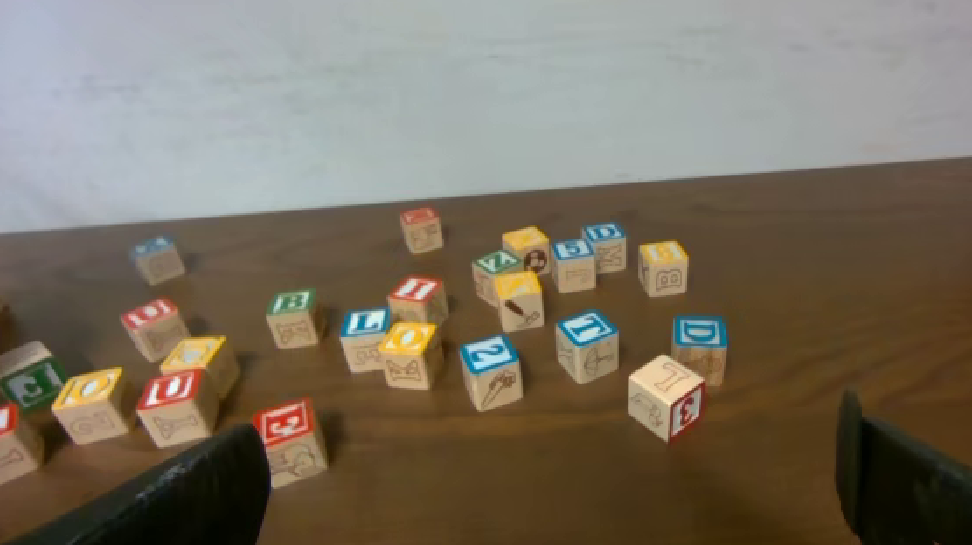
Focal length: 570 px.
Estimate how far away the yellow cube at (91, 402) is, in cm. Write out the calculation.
Physical size ~ 4.0 cm
Edges: (84, 375), (101, 439)
Size in the image = sqrt((101 - 84)**2 + (439 - 375)**2) = 66 px
Depth = focal length * physical size / size in the image = 570 * 4.0 / 66 = 34.5 cm
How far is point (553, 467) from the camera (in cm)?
30.0
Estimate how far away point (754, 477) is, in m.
0.29
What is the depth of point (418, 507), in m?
0.28
